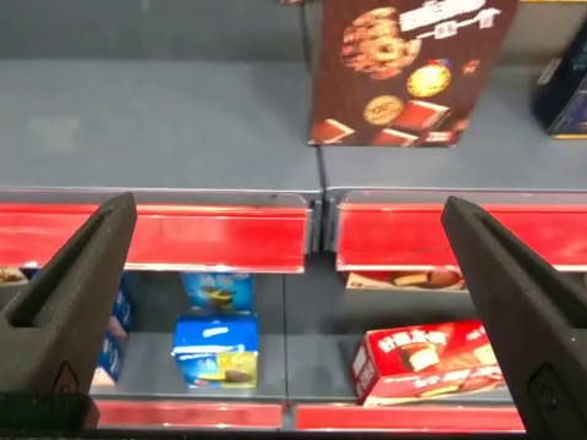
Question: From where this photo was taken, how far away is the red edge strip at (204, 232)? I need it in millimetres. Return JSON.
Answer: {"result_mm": 236}

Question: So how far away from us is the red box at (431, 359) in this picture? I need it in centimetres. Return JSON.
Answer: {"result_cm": 46.6}

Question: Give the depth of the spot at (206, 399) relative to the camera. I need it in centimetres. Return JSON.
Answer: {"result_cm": 48.4}

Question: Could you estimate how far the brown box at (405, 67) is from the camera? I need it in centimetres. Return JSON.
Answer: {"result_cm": 21.8}

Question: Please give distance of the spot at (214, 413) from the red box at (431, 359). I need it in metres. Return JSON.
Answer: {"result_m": 0.265}

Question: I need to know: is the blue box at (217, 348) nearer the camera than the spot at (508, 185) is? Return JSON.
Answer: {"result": false}

